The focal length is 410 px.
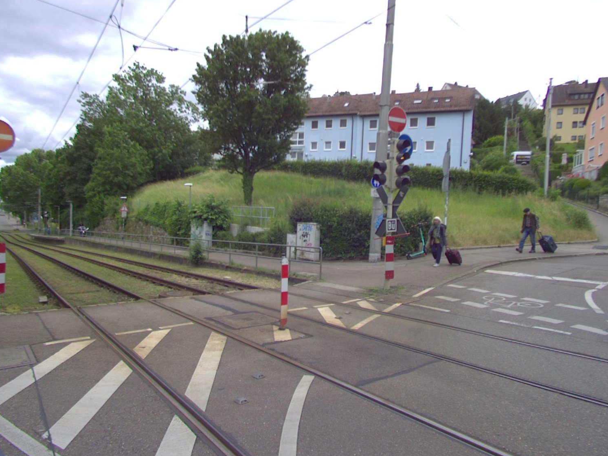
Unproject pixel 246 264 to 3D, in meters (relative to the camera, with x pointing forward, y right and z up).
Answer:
(15.97, -2.28, -1.40)

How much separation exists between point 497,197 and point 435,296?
2336 cm

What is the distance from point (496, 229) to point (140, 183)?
142ft

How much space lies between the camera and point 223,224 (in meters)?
23.4

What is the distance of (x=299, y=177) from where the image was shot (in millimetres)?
41952

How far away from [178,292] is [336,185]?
90.0 ft

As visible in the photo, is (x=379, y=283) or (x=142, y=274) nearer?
(x=379, y=283)

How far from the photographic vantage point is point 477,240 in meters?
17.5

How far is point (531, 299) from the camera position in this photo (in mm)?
8269

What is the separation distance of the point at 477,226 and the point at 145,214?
26.1m

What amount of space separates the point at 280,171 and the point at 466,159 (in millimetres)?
21120

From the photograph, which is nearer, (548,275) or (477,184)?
(548,275)

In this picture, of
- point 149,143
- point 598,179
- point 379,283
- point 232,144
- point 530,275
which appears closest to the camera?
point 379,283

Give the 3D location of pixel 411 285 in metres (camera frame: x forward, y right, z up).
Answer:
(10.15, 2.65, -1.39)

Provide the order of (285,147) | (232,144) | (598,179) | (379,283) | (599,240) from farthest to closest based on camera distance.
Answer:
(598,179), (232,144), (285,147), (599,240), (379,283)

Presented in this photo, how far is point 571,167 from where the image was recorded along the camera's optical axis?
53.4m

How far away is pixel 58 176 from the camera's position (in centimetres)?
6358

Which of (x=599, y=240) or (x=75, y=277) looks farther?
(x=599, y=240)

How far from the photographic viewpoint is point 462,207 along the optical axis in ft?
90.6

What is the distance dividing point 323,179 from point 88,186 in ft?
94.6

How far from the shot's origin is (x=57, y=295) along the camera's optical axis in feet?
31.2

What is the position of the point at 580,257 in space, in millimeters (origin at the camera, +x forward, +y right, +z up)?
(15247, 10142, -1028)

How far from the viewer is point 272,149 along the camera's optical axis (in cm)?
2911
